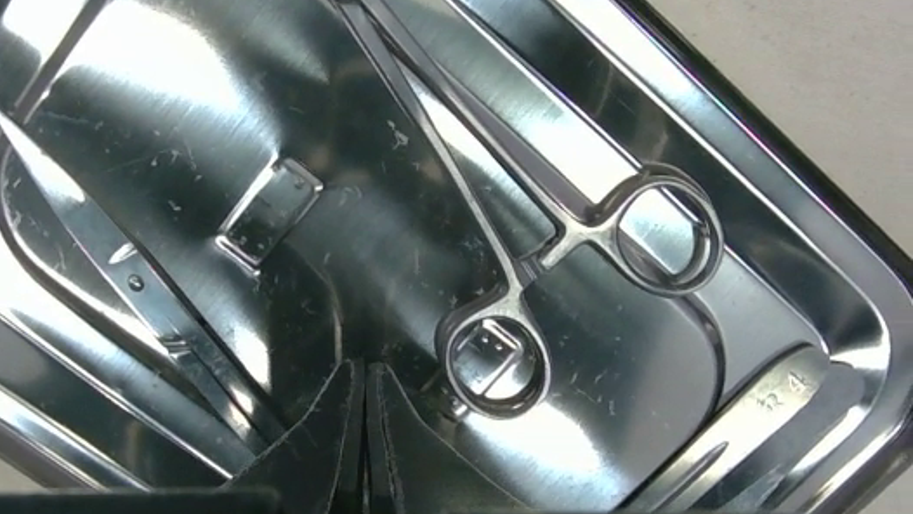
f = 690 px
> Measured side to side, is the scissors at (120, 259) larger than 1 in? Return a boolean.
False
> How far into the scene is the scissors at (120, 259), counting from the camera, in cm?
15.1
